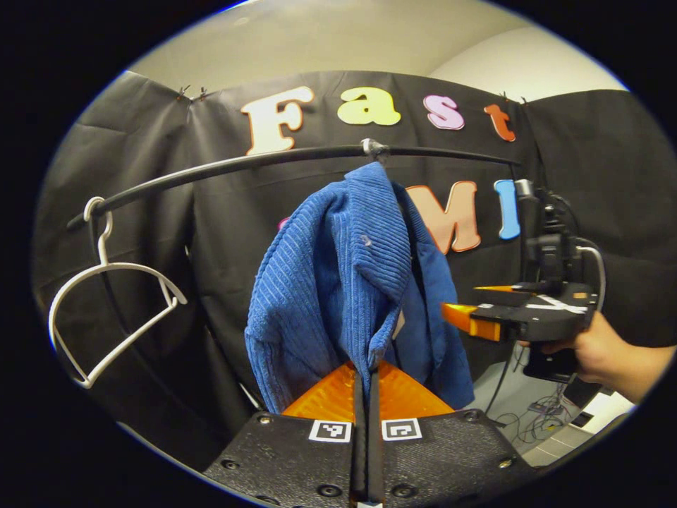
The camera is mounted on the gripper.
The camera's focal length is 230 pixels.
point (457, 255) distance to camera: 71.5cm
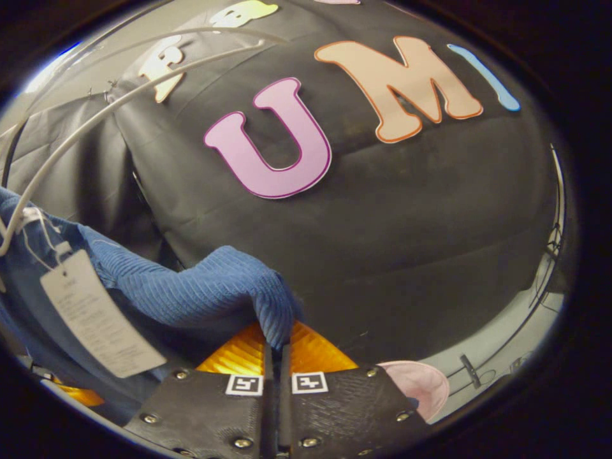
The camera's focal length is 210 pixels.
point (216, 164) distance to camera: 46.9cm
